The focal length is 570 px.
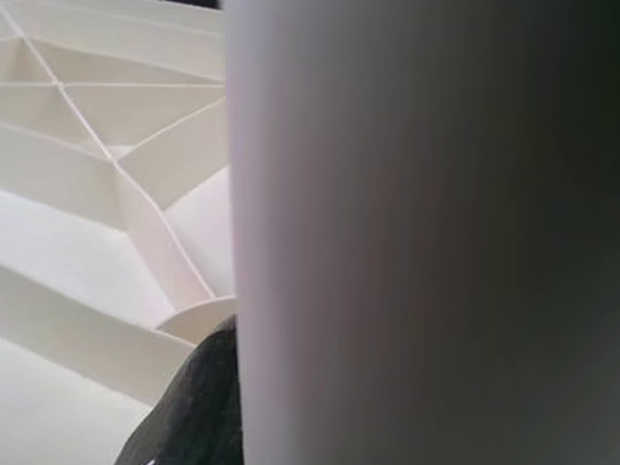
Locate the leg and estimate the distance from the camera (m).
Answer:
(495, 271), 0.045 m

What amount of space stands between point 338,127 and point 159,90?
227 millimetres

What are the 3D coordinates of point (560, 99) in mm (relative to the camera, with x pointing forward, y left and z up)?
(39, -18, 9)

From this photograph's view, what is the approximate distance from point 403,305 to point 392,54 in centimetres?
2.0

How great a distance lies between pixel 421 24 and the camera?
4.0 cm

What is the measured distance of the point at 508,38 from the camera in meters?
0.039

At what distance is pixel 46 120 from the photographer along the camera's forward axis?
0.248m

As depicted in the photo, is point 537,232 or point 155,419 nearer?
point 537,232

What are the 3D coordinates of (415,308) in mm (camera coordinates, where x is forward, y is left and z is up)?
(47, -9, -6)

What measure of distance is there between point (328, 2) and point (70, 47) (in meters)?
0.355

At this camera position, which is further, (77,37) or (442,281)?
(77,37)

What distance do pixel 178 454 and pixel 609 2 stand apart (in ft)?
0.182

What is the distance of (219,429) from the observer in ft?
0.200

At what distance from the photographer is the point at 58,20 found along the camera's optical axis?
37.3cm

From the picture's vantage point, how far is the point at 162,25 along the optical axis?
354 millimetres

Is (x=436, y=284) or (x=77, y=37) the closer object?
(x=436, y=284)

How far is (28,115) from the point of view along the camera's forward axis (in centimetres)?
24.6

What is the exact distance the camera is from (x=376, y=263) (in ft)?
0.154
